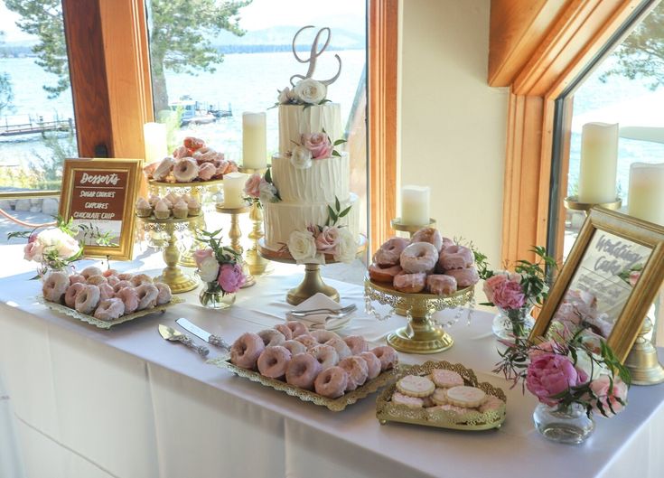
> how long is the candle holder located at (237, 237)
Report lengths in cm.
I'd put the candle holder located at (237, 237) at 22.4 centimetres.
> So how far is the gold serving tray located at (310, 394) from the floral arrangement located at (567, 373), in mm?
That's roughly 510 millimetres.
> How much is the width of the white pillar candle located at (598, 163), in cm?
The white pillar candle located at (598, 163): about 7.7 centimetres.
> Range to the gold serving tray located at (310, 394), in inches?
Close to 82.4 inches.
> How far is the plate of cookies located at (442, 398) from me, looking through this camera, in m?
Looks like 2.039 metres.
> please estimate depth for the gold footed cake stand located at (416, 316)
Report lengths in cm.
Around 238.5 centimetres.
